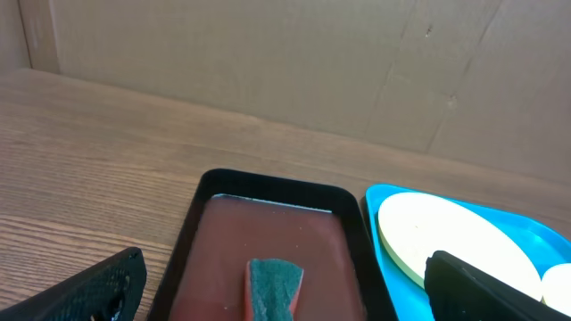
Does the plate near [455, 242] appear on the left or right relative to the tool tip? Right
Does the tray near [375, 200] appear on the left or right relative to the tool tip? Right
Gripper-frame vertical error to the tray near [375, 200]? Down: 16.7 centimeters
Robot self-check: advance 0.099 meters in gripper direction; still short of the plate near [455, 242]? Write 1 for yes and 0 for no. 1
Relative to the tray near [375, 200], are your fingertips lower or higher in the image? Lower
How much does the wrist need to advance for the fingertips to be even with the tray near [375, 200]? ~28.7 centimeters
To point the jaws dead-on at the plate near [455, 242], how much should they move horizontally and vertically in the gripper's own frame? Right: 22.2 centimeters / down: 19.2 centimeters
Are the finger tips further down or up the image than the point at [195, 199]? Down
